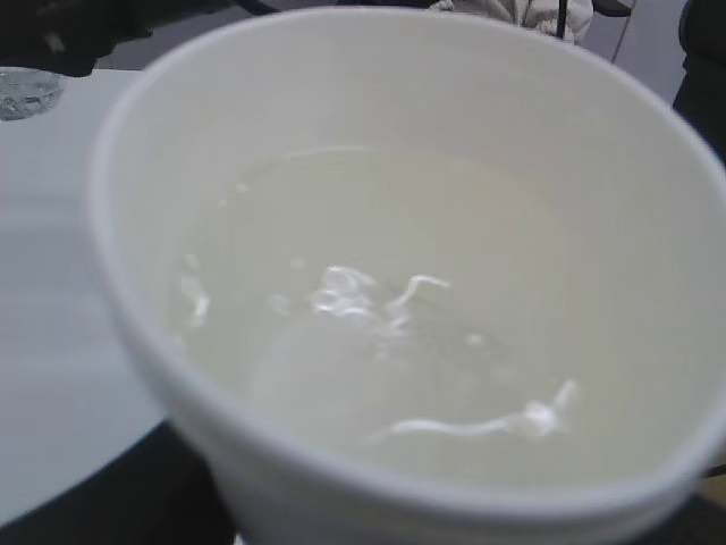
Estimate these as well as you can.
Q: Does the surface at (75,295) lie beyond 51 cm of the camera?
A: No.
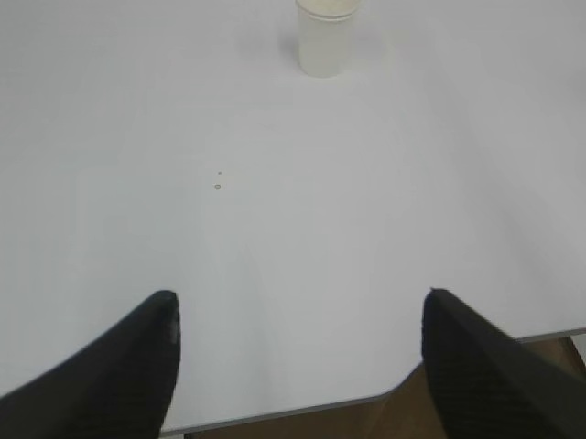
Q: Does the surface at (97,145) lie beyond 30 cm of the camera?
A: Yes.
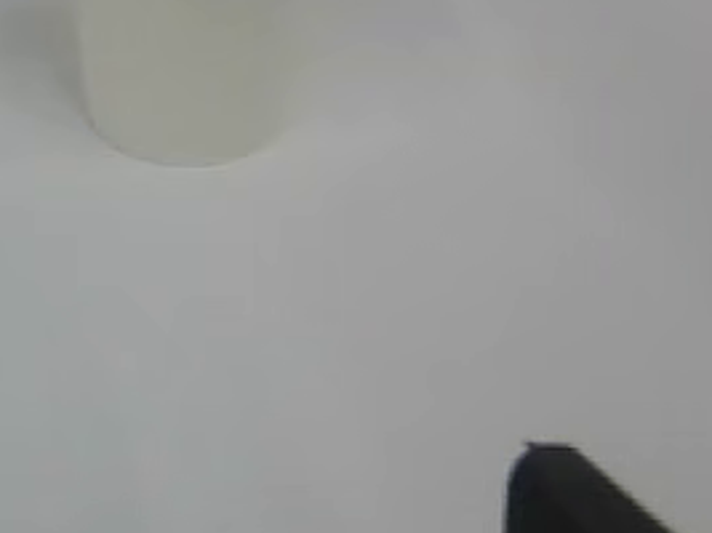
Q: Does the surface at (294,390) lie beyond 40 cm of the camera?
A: No.
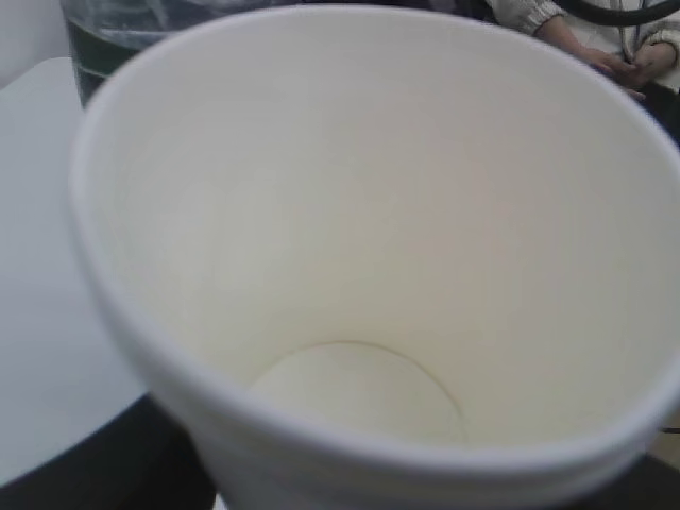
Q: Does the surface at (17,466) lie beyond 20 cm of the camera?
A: Yes.
